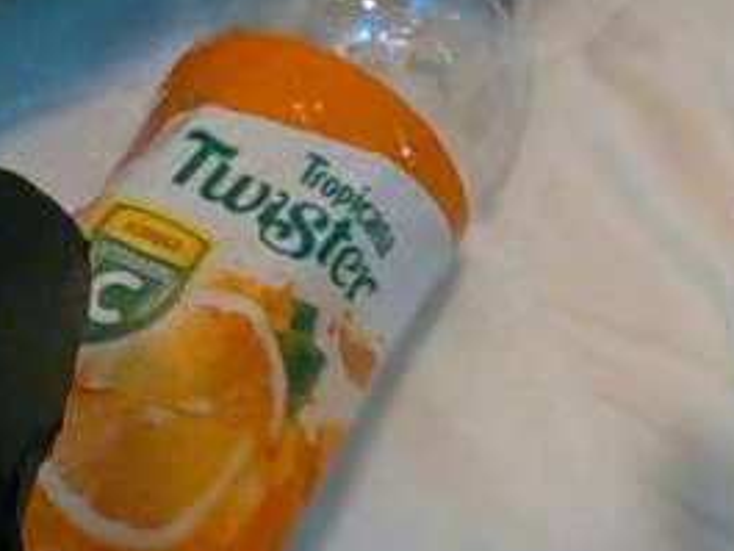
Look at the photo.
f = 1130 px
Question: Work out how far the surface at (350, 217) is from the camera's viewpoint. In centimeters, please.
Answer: 17.5cm.

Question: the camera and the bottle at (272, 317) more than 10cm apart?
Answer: Yes.

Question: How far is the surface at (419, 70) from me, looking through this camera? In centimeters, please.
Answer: 19.6cm.

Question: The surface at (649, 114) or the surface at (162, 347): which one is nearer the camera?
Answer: The surface at (162, 347).

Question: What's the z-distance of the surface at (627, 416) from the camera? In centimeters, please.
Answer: 20.5cm.

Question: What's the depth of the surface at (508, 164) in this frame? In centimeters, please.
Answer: 22.3cm.

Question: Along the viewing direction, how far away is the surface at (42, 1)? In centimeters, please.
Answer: 22.5cm.

